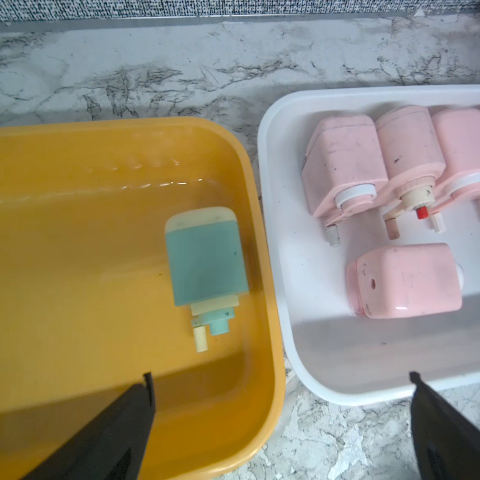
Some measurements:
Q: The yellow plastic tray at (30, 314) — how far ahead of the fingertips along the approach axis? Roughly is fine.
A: 0.12 m
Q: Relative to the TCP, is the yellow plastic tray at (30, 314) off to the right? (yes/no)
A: No
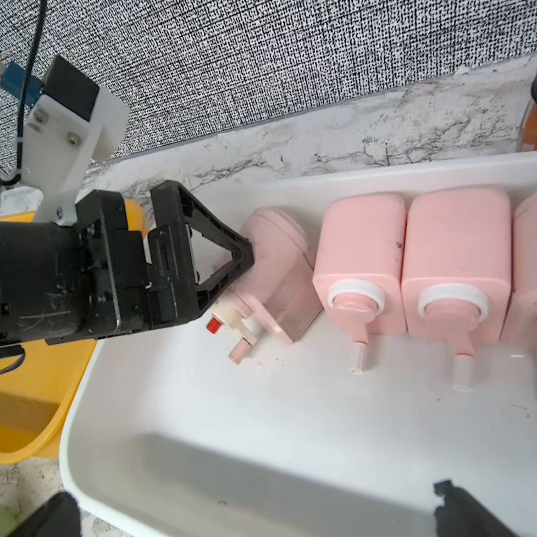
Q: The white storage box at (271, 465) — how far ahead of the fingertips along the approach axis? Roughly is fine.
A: 0.13 m
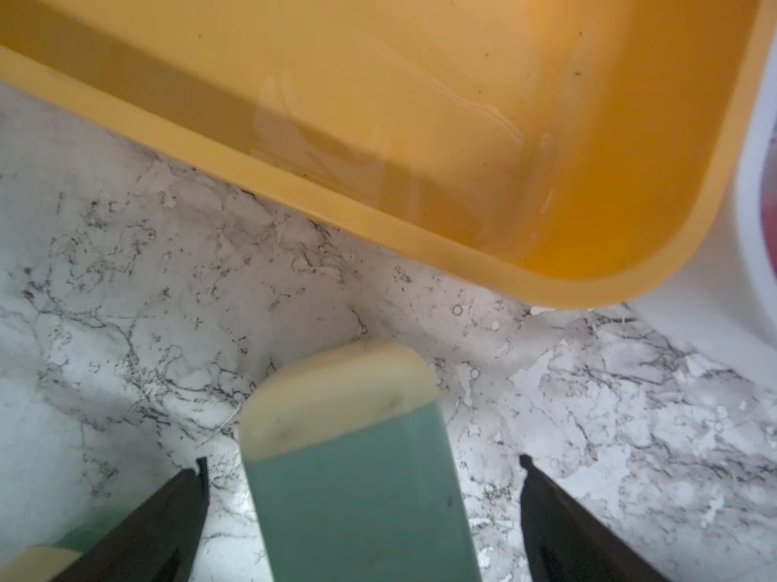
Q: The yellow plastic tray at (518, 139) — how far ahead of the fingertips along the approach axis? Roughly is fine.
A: 0.12 m
